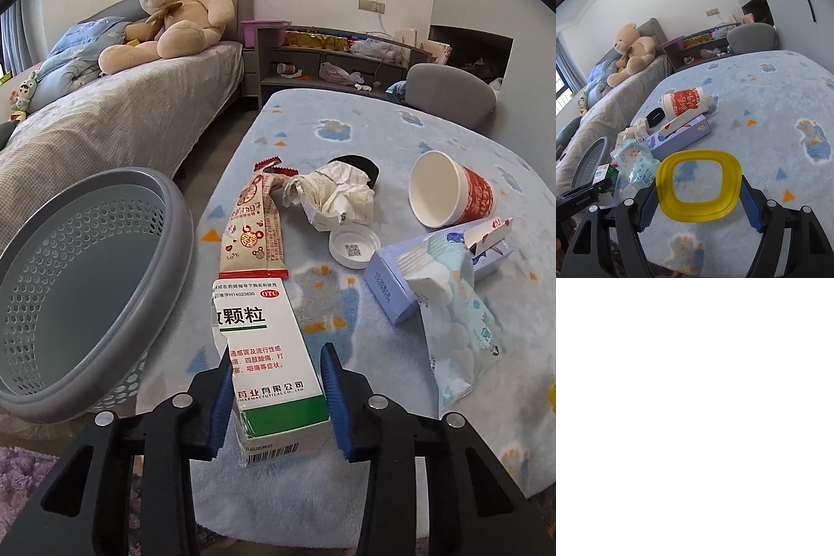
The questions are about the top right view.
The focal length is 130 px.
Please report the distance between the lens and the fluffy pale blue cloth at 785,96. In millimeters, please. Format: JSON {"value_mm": 212}
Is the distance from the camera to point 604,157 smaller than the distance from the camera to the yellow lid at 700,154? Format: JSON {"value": false}
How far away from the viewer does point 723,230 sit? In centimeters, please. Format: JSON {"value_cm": 11.6}
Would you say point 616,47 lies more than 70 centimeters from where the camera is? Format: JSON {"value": true}
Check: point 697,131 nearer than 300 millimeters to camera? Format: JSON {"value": true}
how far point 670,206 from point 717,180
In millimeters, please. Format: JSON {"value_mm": 80}
